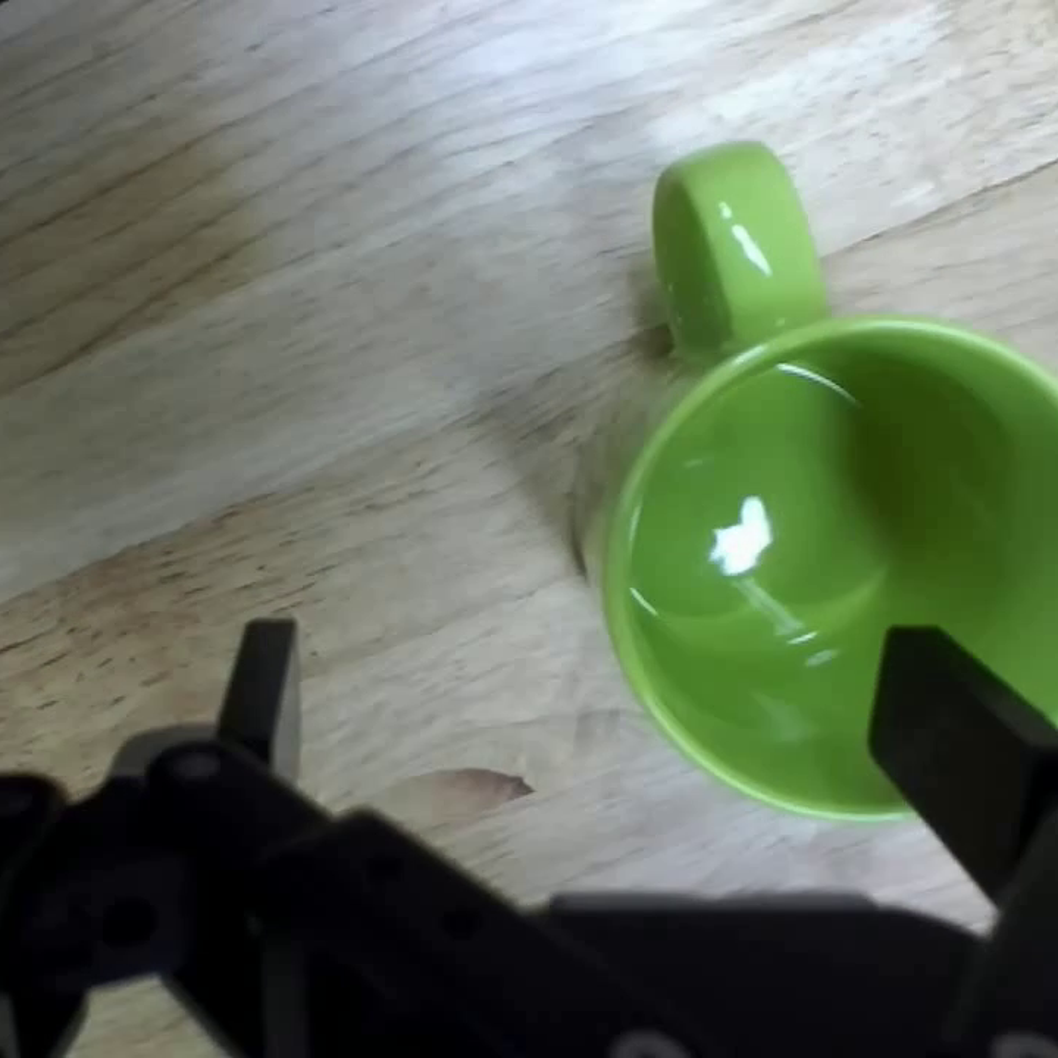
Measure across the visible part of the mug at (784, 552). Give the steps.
Real size ≈ 8.0 cm
Endpoints: (654, 719), (962, 328)
Size in the image = √((962 − 654)² + (719 − 328)²) = 498 px
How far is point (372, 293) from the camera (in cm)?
27.4
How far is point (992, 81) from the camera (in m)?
0.25
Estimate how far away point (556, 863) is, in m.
0.29
